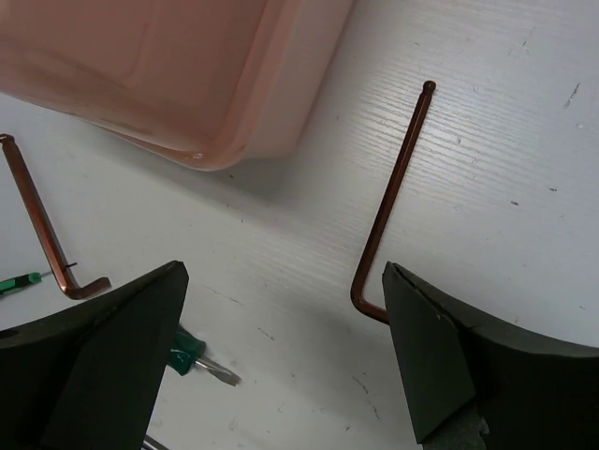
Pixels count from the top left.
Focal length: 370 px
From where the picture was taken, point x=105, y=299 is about 4 inches away.
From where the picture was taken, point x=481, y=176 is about 9 inches away.
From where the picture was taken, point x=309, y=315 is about 11 inches away.
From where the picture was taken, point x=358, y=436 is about 11 inches away.
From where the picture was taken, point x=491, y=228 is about 9 inches away.
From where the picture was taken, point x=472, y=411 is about 3 inches away.
